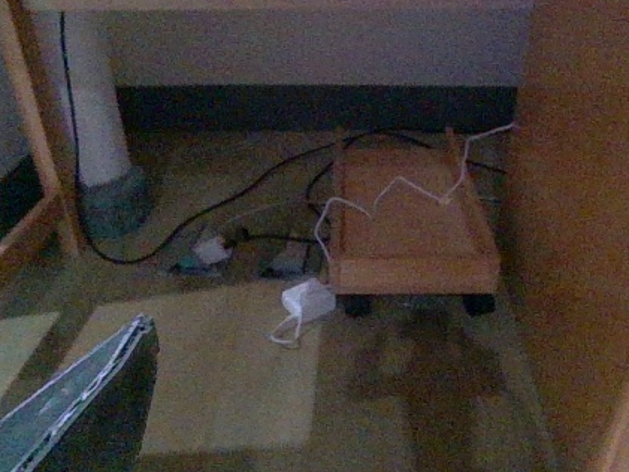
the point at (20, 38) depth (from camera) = 86.4 cm
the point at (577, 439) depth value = 60.7 cm
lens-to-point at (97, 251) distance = 110.3 cm
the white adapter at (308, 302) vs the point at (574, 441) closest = The point at (574, 441)
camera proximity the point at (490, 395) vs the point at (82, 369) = The point at (82, 369)
